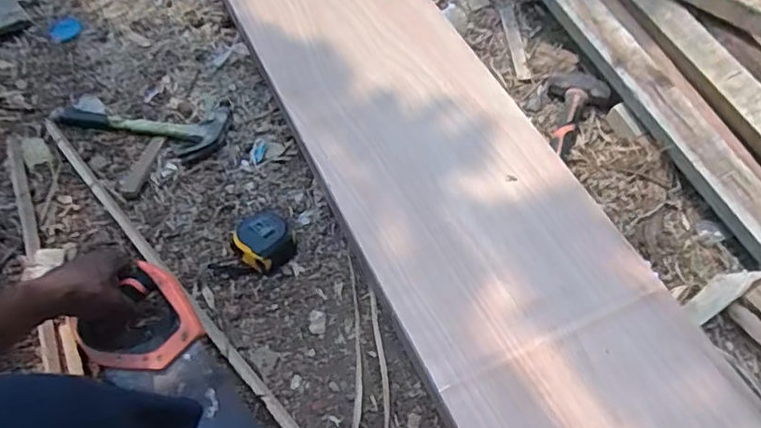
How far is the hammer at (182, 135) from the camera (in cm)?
95.9
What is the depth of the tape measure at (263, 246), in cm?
81.9
